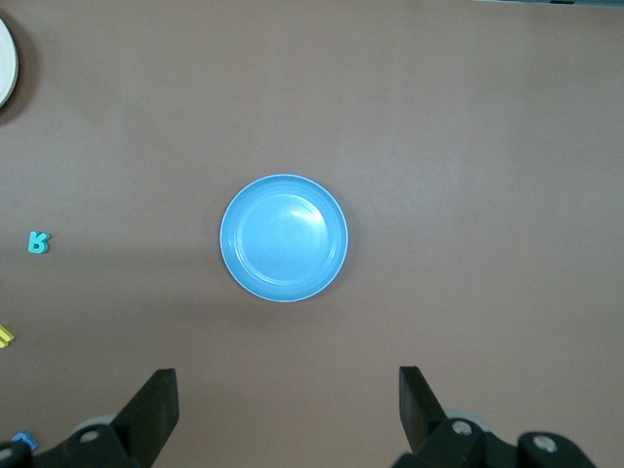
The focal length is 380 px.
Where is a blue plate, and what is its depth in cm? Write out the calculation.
Location: (284, 239)
Edges: (219, 238), (348, 238)
Span in pixels = 348 - 219 = 129 px
Real span ~ 19.9 cm
Depth = focal length * real span / span in pixels = 380 * 19.9 / 129 = 58.6 cm
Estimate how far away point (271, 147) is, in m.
0.598
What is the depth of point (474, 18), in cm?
58.2
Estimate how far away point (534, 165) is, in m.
0.592
